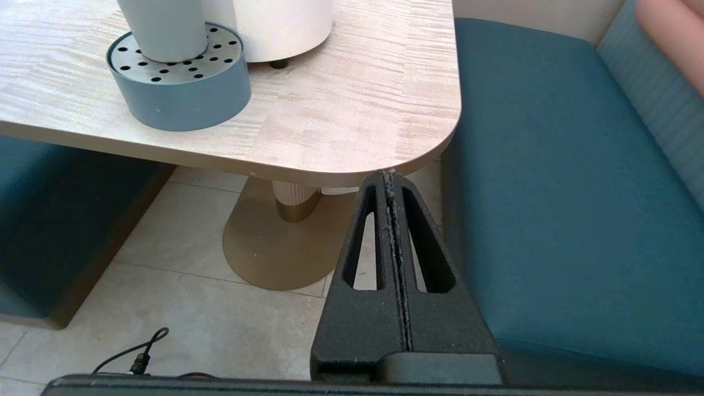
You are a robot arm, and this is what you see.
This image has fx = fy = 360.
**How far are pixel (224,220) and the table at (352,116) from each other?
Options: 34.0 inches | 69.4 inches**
34.0 inches

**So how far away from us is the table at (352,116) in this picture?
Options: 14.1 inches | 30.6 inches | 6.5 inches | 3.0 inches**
14.1 inches

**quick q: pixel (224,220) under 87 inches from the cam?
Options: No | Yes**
Yes

